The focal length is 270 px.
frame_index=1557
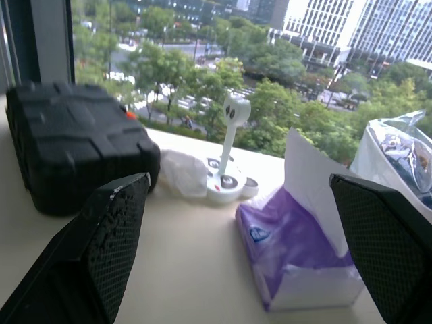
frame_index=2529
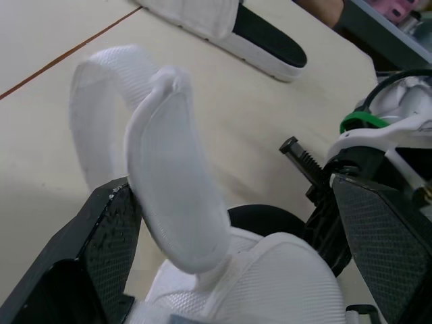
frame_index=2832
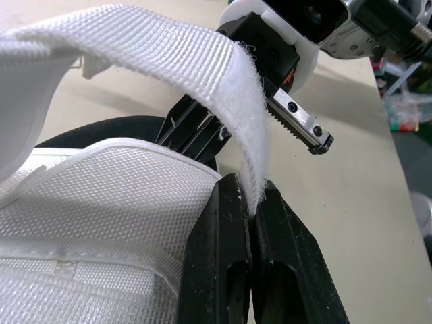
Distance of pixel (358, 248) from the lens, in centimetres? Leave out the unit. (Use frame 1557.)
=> 8.2
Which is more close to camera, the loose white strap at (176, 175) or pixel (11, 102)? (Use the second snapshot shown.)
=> loose white strap at (176, 175)
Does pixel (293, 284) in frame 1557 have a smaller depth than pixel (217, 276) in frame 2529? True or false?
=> False
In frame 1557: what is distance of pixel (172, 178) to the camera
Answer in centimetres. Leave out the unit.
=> 36.8
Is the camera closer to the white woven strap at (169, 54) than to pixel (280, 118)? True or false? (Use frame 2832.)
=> True
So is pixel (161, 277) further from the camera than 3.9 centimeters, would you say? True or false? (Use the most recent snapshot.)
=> True
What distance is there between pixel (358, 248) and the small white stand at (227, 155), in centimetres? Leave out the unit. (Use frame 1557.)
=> 35.2
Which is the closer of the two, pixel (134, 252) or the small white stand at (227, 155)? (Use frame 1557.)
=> pixel (134, 252)
